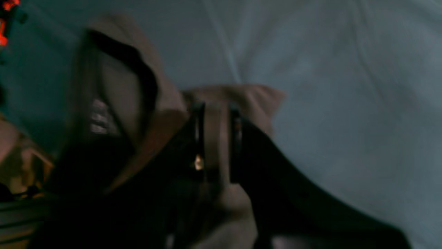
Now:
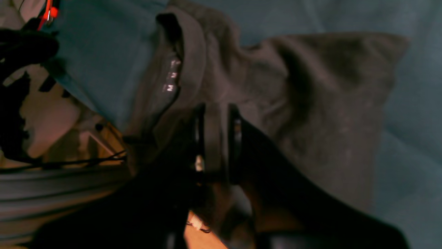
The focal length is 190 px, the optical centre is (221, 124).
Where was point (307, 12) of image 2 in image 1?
[228, 63]
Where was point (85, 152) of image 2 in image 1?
[30, 171]
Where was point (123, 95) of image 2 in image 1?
[64, 128]
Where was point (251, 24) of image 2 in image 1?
[184, 68]
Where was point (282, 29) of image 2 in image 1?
[209, 75]
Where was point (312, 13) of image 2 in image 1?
[232, 63]
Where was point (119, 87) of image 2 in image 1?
[60, 119]
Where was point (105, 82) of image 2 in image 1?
[45, 114]
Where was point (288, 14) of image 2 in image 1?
[214, 62]
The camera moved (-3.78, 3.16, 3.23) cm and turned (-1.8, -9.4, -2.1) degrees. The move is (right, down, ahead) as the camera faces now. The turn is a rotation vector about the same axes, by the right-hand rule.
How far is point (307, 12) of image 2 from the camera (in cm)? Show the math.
Same point in image 1: (228, 63)
Lens distortion: small
With the camera's turn undone = (228, 63) rotated by (1.8, 9.4, 2.1) degrees = (262, 56)
Shift in x = 262 - 307 = -45 px
Pixels from centre = 262 - 221 = 41 px
Depth = (focal length * move right - pixels from centre * move ahead) / shift = (190 * (-3.78) - 41 * 3.23) / (-45) = (-718.2 - 132.43) / (-45) = -850.63 / (-45) = 18.9 cm
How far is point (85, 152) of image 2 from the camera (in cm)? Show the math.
Same point in image 1: (30, 171)
Lens distortion: small
With the camera's turn undone = (30, 171) rotated by (1.8, 9.4, 2.1) degrees = (84, 153)
Shift in x = 84 - 85 = -1 px, too small to triangulate
Estimated depth ≈ 126.4 cm
